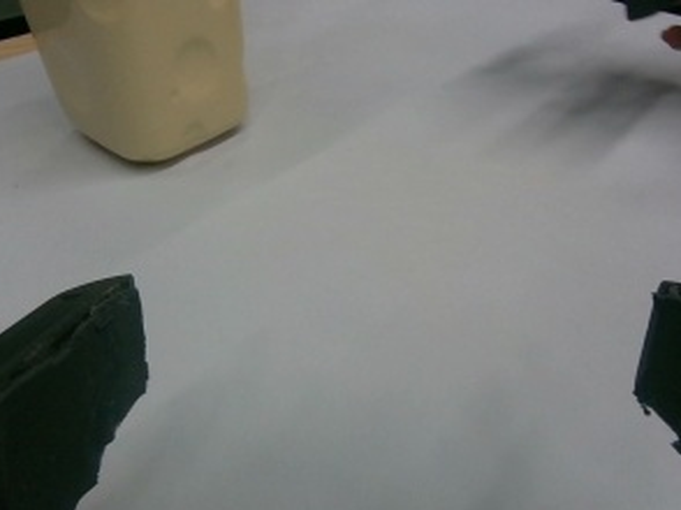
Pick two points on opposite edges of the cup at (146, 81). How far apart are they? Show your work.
Actual size ≈ 9.9 cm
Opposite edges: (49, 81), (244, 81)
Size in the image = 244 − 49 = 195 px
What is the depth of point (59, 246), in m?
0.222
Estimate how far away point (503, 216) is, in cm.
24.9
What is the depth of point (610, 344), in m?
0.195
